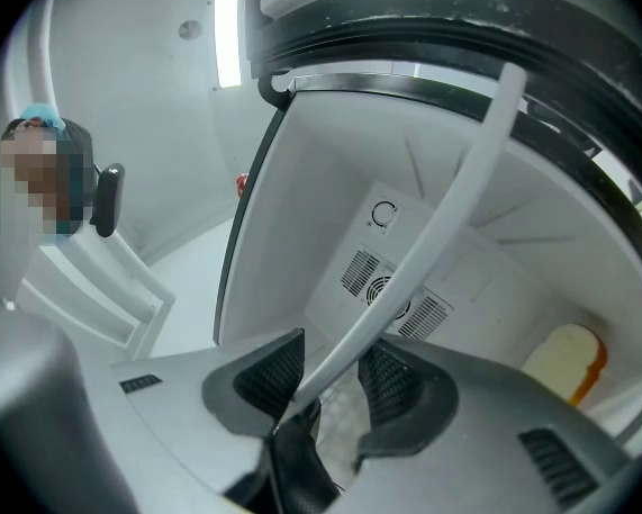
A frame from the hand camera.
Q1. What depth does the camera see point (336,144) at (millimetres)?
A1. around 172 millimetres

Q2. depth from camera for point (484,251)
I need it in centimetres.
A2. around 18 centimetres

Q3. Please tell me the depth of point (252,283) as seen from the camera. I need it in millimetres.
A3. around 233 millimetres

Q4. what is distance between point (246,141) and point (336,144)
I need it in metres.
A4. around 2.15 metres

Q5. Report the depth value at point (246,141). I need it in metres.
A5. around 1.70 metres

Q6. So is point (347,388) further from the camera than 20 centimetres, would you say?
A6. yes

